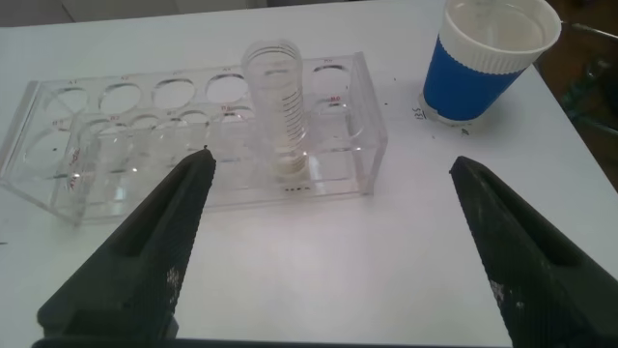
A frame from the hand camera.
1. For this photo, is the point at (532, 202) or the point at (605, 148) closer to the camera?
The point at (532, 202)
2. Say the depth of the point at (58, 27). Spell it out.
Thirty-four centimetres
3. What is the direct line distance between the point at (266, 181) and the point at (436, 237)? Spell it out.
Fourteen centimetres
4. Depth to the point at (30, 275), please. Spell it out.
Twenty-two centimetres
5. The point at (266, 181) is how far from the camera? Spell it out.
Twenty-five centimetres
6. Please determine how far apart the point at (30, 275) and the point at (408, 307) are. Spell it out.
Twenty-seven centimetres
